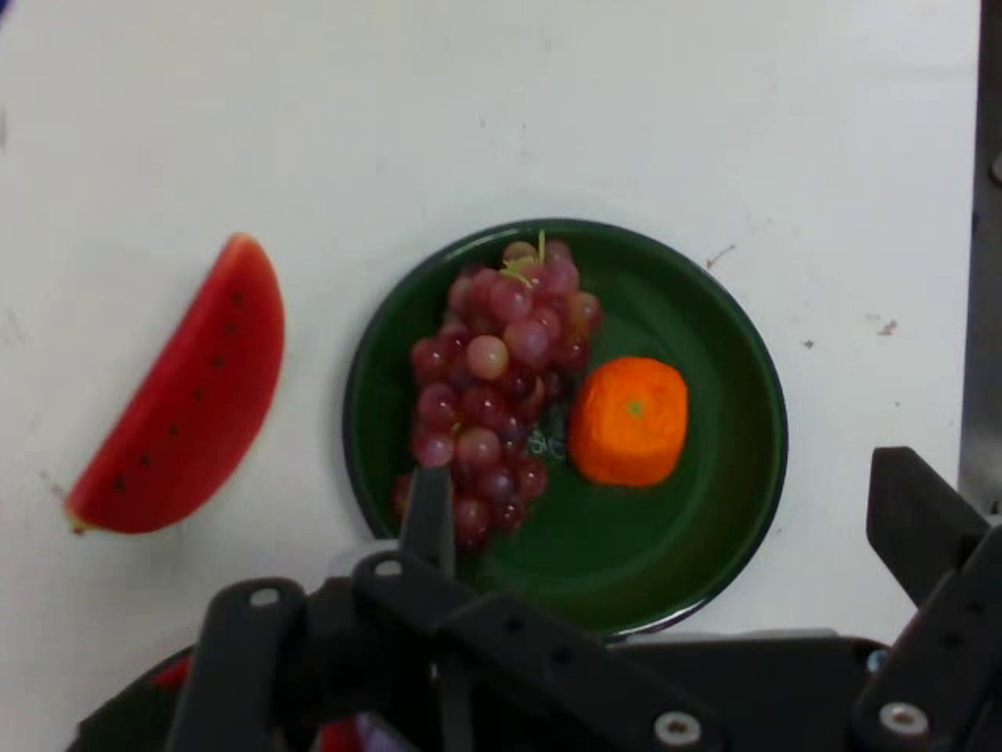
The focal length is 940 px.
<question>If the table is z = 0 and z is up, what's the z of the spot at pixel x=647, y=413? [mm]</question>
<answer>~51mm</answer>
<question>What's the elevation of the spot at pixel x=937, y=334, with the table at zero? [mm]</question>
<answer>~0mm</answer>
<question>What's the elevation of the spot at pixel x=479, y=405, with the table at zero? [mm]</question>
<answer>~64mm</answer>
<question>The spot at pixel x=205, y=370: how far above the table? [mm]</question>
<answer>~58mm</answer>
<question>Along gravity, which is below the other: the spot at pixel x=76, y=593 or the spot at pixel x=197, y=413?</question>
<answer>The spot at pixel x=76, y=593</answer>
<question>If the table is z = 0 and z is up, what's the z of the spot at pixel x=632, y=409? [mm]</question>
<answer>~51mm</answer>
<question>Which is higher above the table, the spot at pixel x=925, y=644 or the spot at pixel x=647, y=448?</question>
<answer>The spot at pixel x=925, y=644</answer>
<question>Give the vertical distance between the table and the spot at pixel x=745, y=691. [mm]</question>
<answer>~365mm</answer>
